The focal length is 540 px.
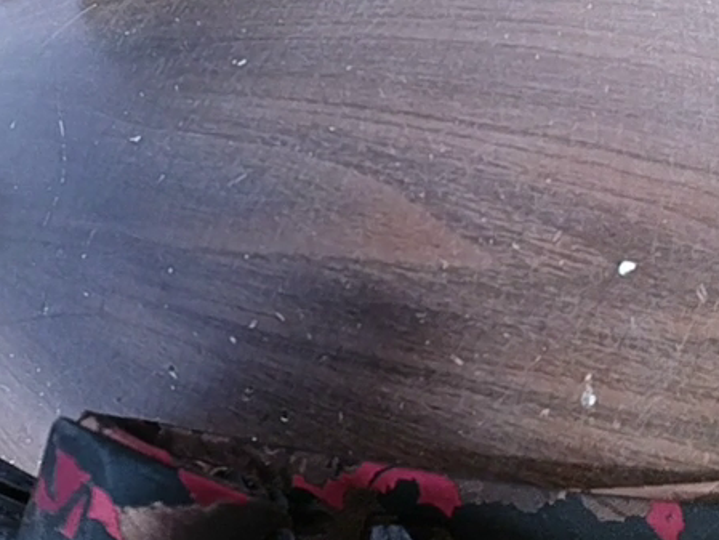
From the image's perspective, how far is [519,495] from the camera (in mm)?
88

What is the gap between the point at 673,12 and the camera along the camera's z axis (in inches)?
4.18

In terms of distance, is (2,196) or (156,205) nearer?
(156,205)

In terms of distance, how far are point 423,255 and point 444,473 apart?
4.6cm

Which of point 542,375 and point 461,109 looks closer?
point 542,375

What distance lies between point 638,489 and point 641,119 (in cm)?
7.5

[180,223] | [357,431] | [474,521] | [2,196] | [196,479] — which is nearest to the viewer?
[196,479]

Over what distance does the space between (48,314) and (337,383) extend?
4.66 inches

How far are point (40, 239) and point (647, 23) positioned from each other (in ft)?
0.70

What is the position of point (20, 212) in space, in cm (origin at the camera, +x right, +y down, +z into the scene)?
(-14.7, -2.5, 20.3)

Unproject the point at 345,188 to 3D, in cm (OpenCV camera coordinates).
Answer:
(-0.3, -2.0, 13.1)

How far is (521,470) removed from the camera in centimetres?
9.4

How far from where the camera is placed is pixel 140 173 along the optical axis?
0.17 metres

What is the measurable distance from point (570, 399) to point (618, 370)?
0.01m

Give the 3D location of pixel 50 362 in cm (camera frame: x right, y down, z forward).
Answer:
(-10.5, 3.2, 16.3)

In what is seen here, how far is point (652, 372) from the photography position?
0.09 metres

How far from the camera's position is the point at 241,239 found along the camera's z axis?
0.462 ft

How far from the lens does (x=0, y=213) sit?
213 mm

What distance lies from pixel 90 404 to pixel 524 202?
134mm

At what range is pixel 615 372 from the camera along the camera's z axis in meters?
0.09

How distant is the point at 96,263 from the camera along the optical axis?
166mm

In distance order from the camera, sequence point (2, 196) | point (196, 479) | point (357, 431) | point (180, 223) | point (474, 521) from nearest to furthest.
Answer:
1. point (196, 479)
2. point (474, 521)
3. point (357, 431)
4. point (180, 223)
5. point (2, 196)

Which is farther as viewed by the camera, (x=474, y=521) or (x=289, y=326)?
(x=289, y=326)
